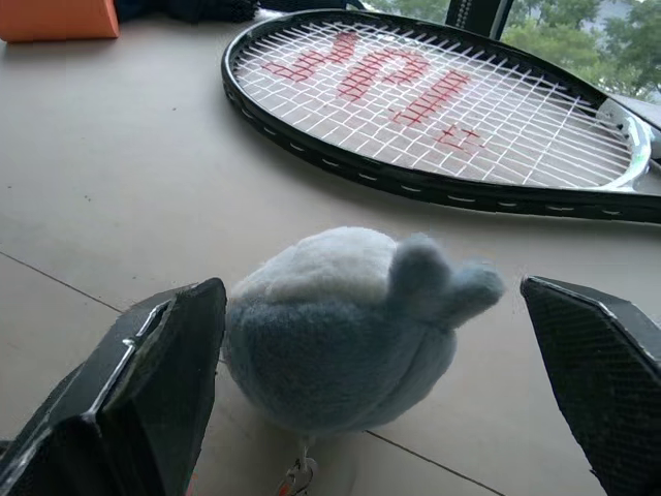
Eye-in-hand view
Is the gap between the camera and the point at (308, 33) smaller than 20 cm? no
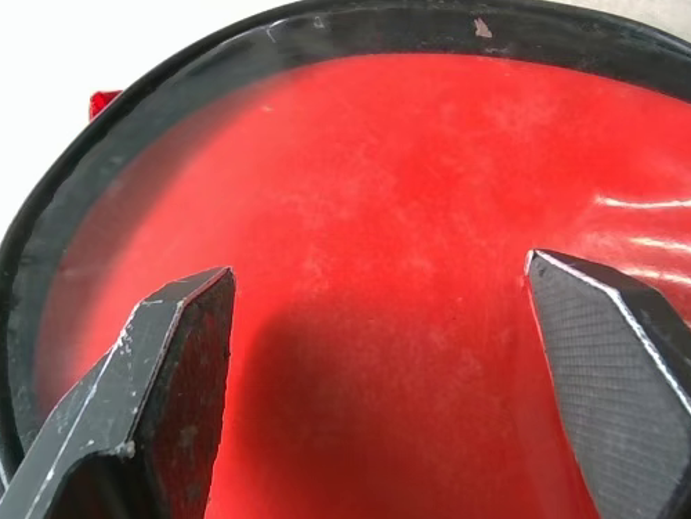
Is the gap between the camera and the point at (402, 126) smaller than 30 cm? yes
